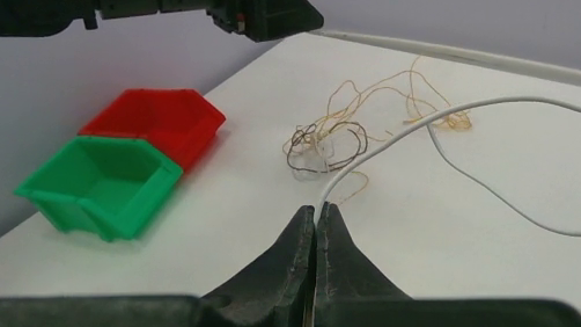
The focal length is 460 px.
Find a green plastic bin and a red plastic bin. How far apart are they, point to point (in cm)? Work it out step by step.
Green plastic bin: pixel (103, 187), depth: about 69.6 cm
Red plastic bin: pixel (177, 121), depth: about 75.3 cm
Gap across the image: about 14.2 cm
Depth gap = 75.3 - 69.6 = 5.7 cm
Total distance = sqrt(gap across the image^2 + depth gap^2) = sqrt(14.2^2 + 5.7^2) = 15.3 cm
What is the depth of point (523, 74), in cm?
70.3
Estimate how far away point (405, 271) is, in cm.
46.3
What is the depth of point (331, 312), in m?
0.034
